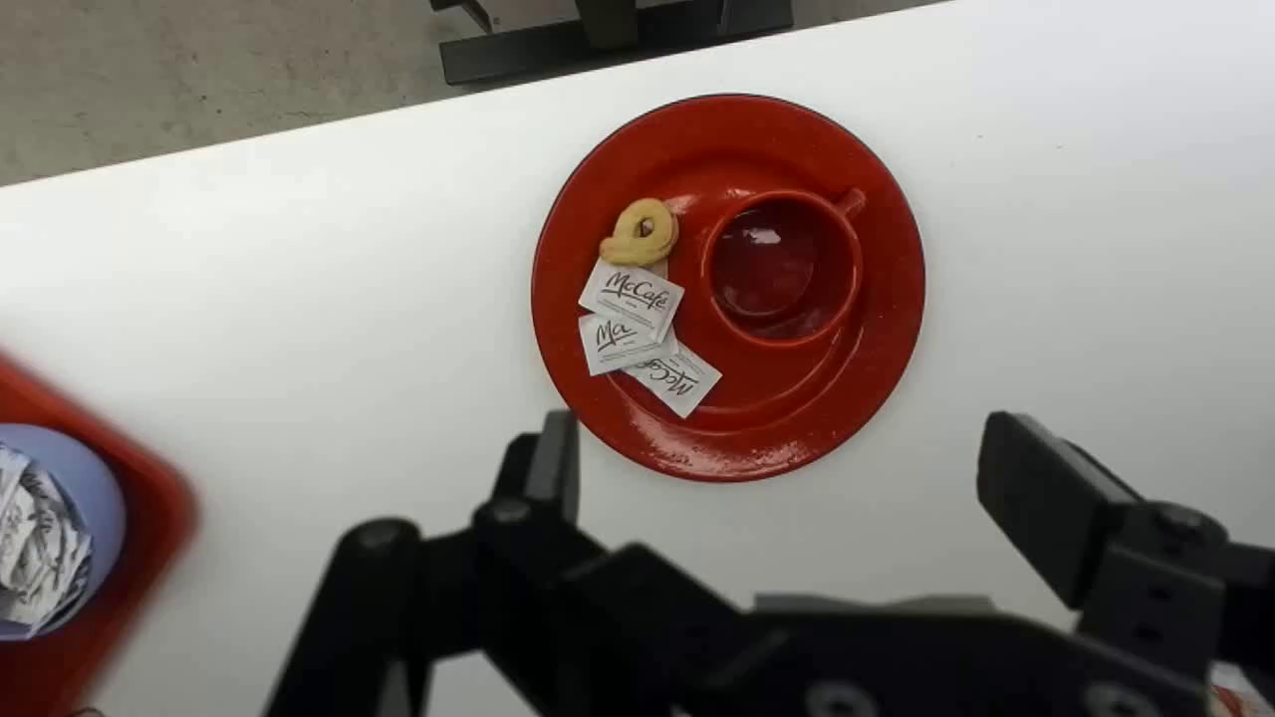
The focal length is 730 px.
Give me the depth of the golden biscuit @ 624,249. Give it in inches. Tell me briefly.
The z-distance from the camera to the golden biscuit @ 624,249 is 19.2 in.

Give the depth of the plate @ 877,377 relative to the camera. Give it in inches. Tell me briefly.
The distance from the camera to the plate @ 877,377 is 19.7 in.

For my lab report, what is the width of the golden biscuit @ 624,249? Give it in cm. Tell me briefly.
To fit around the golden biscuit @ 624,249, the fingers should spread 4.2 cm.

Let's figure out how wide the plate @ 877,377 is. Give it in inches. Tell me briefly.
The plate @ 877,377 has a width of 10.4 in.

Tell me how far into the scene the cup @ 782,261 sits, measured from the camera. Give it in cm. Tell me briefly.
The estimated depth of the cup @ 782,261 from the camera is 49.6 cm.

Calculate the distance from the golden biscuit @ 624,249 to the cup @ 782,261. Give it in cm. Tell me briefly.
A string stretched from the golden biscuit @ 624,249 to the cup @ 782,261 would measure 10.8 cm.

